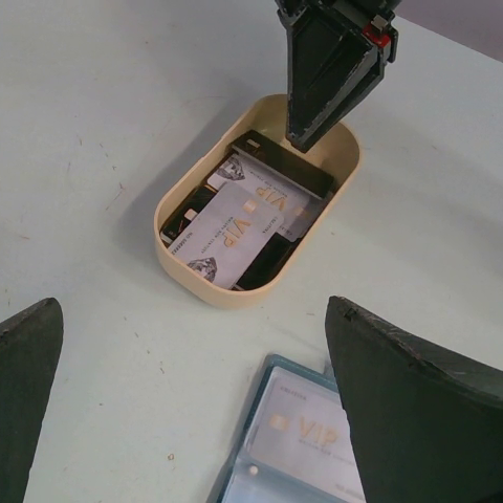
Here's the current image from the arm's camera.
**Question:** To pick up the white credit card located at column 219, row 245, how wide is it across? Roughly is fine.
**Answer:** The white credit card located at column 219, row 245: about 5 cm.

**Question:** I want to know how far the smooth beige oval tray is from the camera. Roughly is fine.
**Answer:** Depth: 39 cm.

